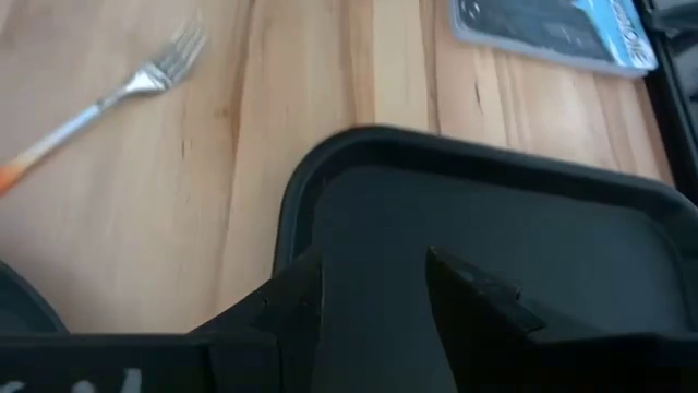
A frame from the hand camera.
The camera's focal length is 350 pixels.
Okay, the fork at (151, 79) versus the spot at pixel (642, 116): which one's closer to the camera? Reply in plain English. Of the fork at (151, 79) and the spot at pixel (642, 116), the lower depth value goes to the fork at (151, 79).
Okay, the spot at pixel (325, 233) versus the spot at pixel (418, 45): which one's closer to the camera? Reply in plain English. Of the spot at pixel (325, 233) and the spot at pixel (418, 45), the lower depth value goes to the spot at pixel (325, 233).
